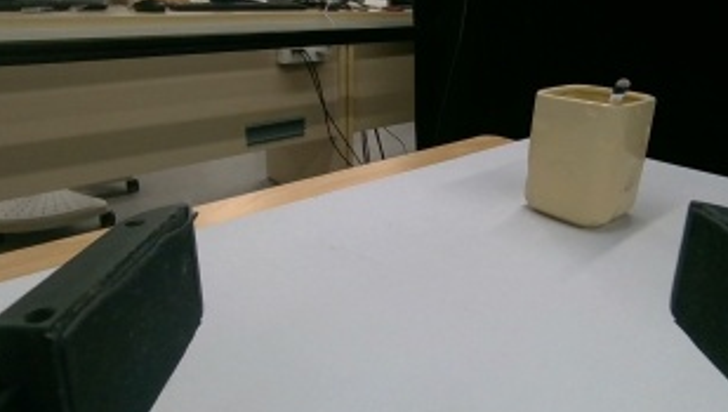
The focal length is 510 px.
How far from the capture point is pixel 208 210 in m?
0.517

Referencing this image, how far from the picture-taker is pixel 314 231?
0.434 metres

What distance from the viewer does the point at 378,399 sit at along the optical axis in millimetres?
256

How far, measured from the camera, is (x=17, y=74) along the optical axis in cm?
117.7

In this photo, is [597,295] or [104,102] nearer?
[597,295]

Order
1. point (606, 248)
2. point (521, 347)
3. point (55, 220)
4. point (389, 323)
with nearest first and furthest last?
point (521, 347) → point (389, 323) → point (606, 248) → point (55, 220)

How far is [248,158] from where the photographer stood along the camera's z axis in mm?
2515

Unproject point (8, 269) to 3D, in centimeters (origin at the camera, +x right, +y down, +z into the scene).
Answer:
(-28.1, 5.0, 41.2)

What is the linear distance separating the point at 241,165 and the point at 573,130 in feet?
7.053

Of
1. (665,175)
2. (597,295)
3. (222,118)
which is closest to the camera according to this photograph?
(597,295)

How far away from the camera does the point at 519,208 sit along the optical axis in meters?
0.480

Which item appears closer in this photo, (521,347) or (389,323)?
(521,347)

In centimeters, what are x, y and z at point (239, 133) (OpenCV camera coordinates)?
(-37.7, -22.2, 156.1)

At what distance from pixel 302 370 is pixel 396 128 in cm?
187.6

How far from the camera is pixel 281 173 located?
2.188 meters

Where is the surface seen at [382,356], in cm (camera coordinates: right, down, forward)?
(1.1, 8.4, 28.6)

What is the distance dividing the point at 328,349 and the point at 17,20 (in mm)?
1187

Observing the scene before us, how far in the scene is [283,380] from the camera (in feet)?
0.884

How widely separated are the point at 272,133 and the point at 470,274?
4.396 ft

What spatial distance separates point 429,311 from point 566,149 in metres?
0.196

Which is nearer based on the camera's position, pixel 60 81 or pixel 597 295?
pixel 597 295

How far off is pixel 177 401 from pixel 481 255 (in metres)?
0.237

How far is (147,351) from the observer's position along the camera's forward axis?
77 mm
